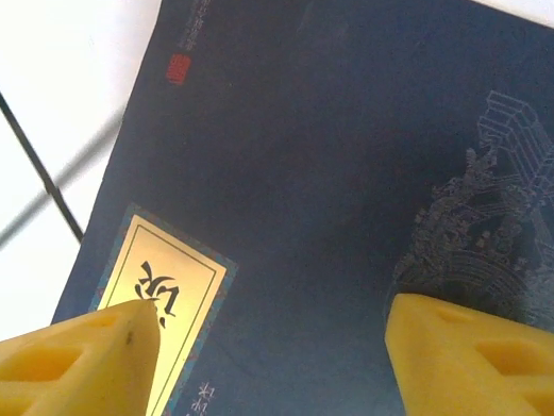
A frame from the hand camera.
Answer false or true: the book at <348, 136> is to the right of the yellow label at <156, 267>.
true
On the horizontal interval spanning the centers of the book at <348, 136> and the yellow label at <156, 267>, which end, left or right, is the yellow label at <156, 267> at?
left
